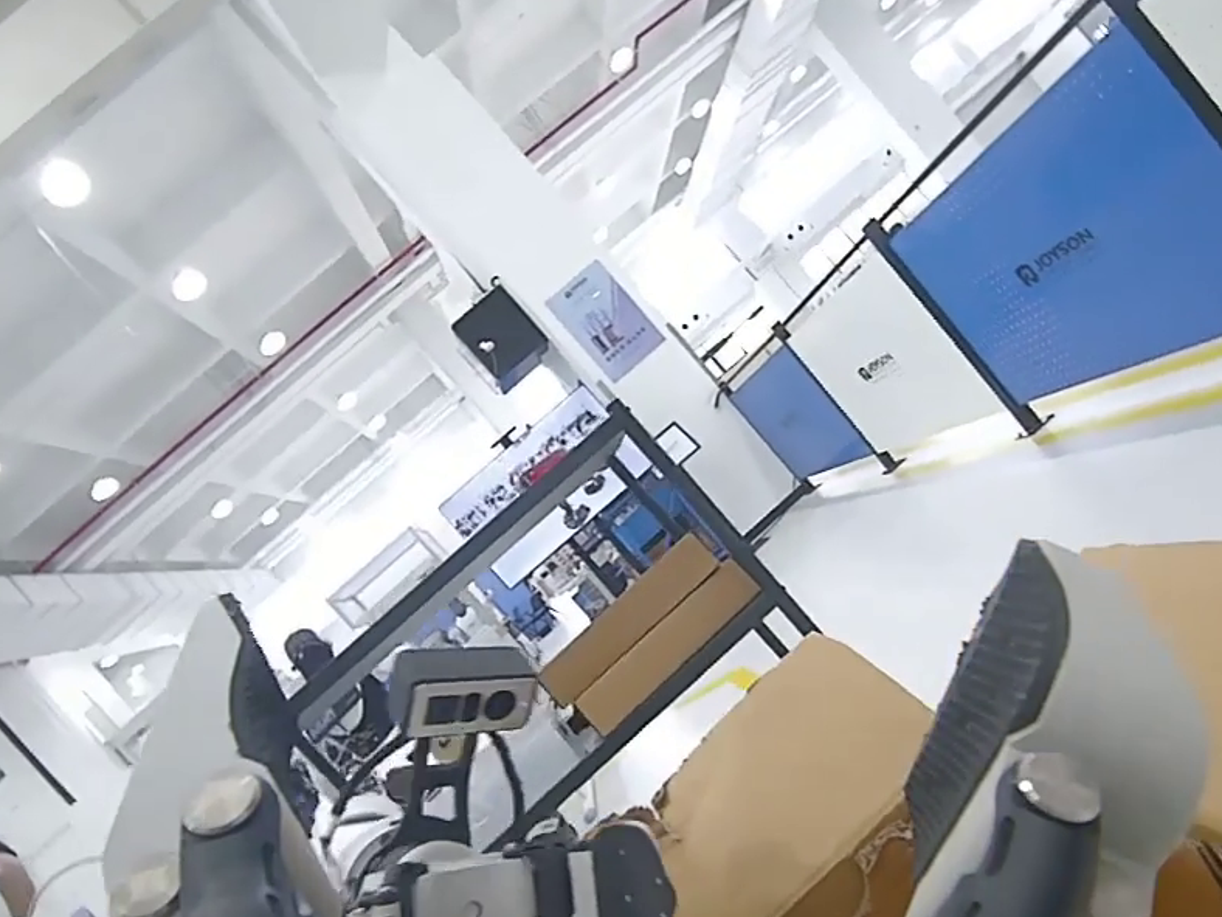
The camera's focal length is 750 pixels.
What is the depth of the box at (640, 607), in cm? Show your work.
Actual size ≈ 29.2 cm
Endpoints: (550, 693), (706, 545)
Size in pixels = √((706 − 550)² + (693 − 545)²) = 215 px
Depth = focal length × actual size / size in pixels = 750 × 29.2 / 215 = 101.9 cm
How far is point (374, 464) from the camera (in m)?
5.970
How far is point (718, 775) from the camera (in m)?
0.475
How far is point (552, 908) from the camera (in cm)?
33.5
